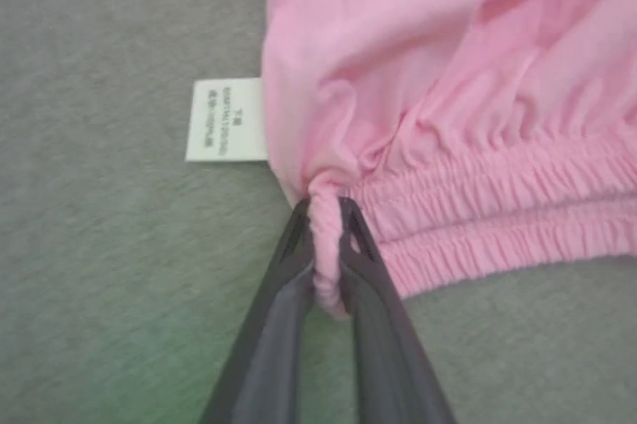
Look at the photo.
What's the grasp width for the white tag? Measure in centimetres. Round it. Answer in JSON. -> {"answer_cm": 2}
